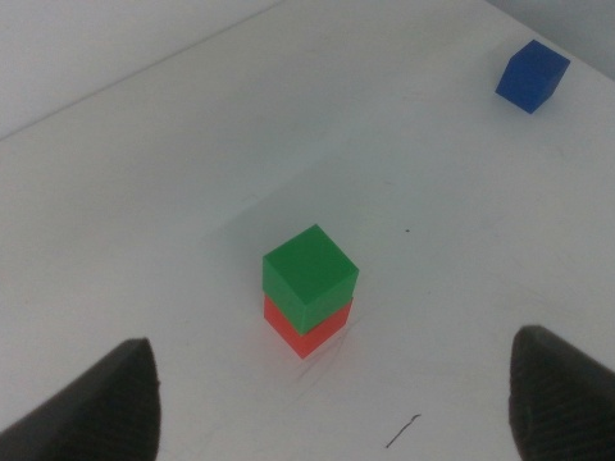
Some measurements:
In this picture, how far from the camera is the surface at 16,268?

53.0 cm.

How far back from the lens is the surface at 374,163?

61.5 cm.

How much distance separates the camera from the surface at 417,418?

45.6 cm.

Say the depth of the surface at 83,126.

63.5 cm.

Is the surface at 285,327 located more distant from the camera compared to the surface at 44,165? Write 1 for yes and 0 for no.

0

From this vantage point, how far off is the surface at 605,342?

49.6 cm.

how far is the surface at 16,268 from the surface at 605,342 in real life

52.3 cm.

